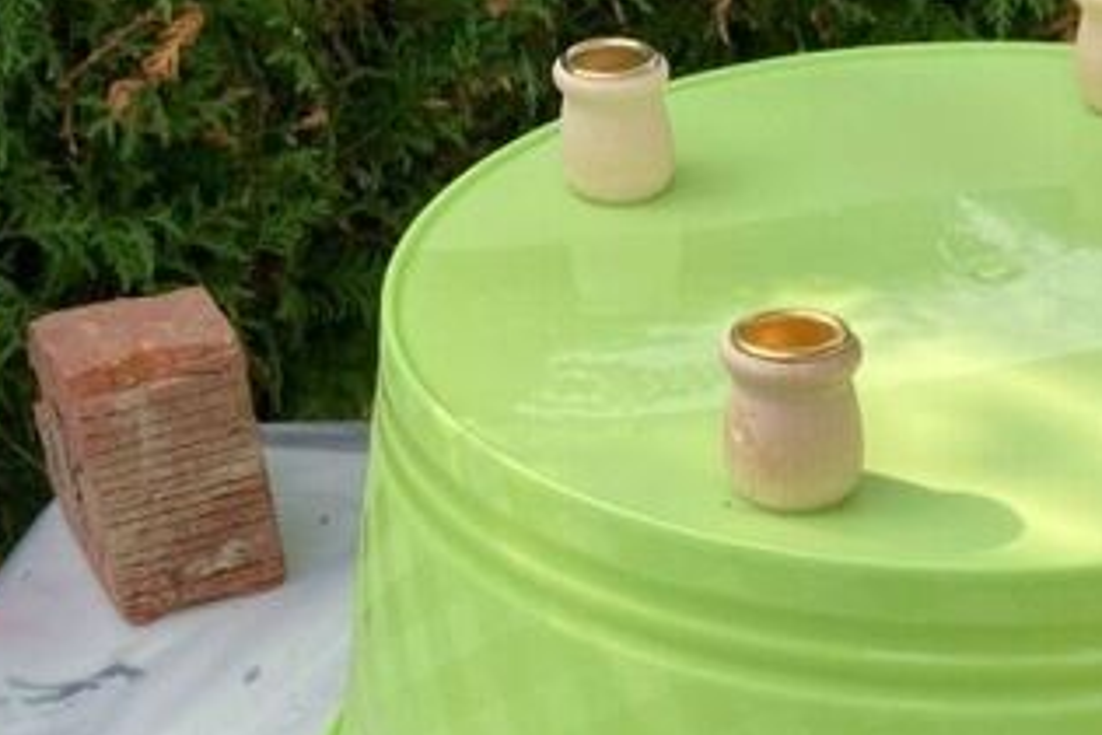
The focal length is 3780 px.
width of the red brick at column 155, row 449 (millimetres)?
84
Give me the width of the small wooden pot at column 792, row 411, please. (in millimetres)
39
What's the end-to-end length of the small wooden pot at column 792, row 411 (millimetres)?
59
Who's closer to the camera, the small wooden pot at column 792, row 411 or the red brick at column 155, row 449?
small wooden pot
